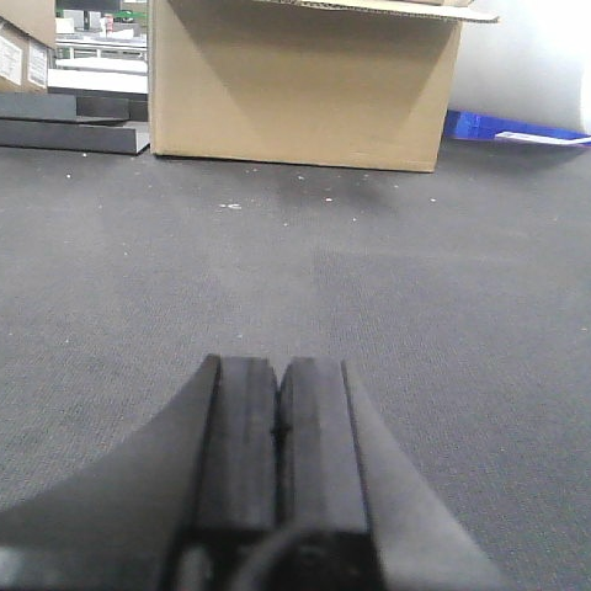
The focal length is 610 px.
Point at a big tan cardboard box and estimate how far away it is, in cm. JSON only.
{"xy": [296, 80], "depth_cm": 89.9}
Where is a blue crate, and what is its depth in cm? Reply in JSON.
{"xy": [466, 126], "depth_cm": 140.8}
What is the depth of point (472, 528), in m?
0.26
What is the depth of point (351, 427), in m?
0.09
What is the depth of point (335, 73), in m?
0.90
